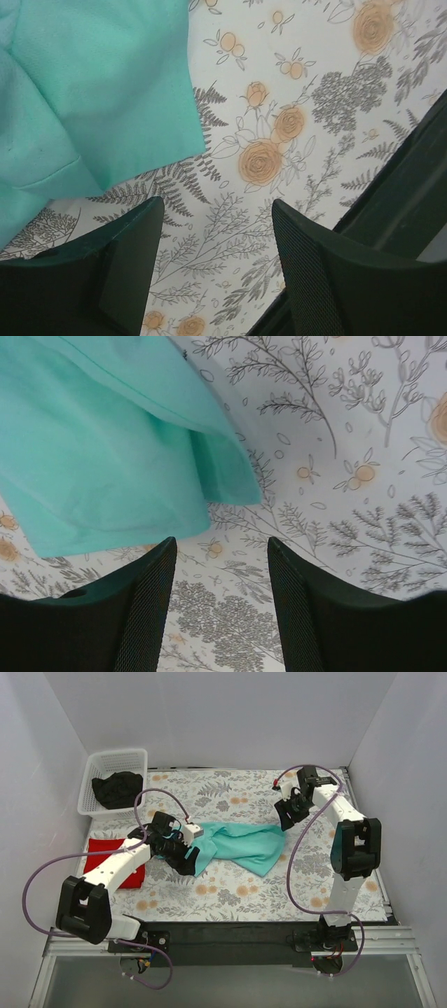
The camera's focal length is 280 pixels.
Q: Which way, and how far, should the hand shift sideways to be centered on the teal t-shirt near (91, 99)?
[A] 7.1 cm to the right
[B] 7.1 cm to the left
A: [B] 7.1 cm to the left
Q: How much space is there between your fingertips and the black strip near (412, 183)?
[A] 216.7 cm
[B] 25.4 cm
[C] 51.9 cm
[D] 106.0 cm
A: [B] 25.4 cm
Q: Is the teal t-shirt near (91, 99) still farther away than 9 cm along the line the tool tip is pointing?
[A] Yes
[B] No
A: [B] No
